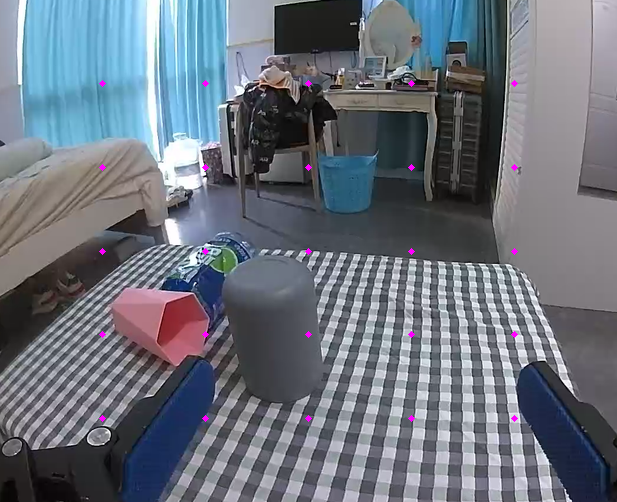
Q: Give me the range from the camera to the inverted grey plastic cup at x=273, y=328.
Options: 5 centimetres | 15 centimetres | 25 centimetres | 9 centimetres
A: 25 centimetres
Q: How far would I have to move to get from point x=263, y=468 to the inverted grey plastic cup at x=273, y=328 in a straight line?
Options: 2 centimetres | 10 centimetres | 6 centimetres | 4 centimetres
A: 10 centimetres
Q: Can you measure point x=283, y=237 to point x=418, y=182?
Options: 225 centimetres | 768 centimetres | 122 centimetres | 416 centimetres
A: 122 centimetres
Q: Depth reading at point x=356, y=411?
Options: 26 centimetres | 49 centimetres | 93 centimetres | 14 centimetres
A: 26 centimetres
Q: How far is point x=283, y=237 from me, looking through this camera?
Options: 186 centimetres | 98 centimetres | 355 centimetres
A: 186 centimetres
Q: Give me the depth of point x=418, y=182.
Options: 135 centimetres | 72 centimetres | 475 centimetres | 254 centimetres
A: 254 centimetres
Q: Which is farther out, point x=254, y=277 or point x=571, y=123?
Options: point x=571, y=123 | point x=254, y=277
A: point x=571, y=123
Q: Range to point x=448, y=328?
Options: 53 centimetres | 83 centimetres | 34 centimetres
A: 34 centimetres
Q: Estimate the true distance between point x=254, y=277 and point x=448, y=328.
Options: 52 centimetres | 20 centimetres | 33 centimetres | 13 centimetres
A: 20 centimetres
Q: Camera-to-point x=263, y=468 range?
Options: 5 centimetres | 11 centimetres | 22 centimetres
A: 22 centimetres
